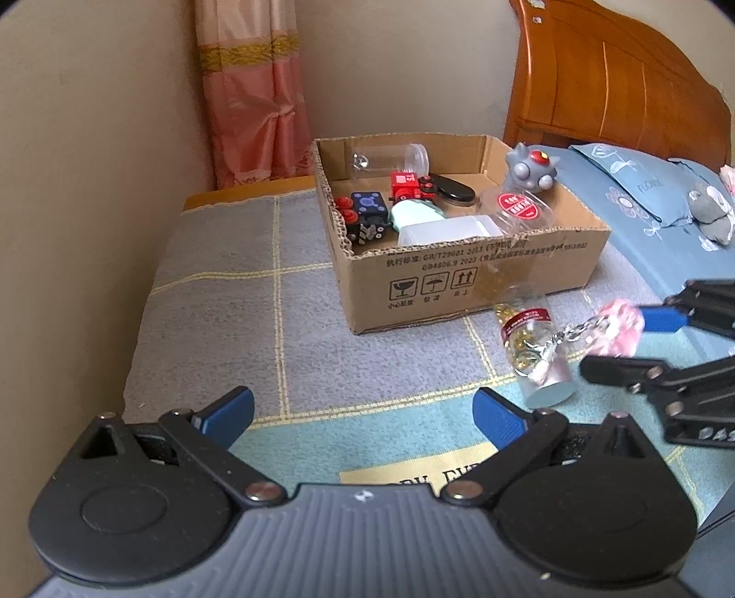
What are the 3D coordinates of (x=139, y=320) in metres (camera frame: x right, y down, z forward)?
(-0.283, 0.014, 0.366)

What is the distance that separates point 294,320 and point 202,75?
678 mm

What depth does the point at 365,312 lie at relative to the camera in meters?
0.247

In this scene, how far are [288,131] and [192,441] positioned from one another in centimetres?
77.5

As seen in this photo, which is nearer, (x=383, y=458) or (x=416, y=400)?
(x=383, y=458)

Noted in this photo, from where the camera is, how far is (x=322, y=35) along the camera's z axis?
0.764 meters

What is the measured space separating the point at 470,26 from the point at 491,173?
800mm

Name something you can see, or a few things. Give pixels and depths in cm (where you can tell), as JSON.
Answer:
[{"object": "chain", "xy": [581, 329]}, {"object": "blanket", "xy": [221, 295], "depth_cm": 29.2}, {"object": "bead bottle", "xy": [528, 334], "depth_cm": 21.2}]

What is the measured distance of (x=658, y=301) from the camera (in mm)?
302

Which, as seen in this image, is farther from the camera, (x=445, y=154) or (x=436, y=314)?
(x=445, y=154)

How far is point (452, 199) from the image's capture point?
379 millimetres

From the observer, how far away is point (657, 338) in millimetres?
266

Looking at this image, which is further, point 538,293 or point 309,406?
point 538,293

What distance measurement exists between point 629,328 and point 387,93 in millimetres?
1047

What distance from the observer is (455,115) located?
40.12 inches

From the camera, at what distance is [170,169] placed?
489 millimetres

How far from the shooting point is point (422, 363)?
0.252 metres

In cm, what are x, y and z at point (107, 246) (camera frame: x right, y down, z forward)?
(-28.9, -7.0, 30.1)
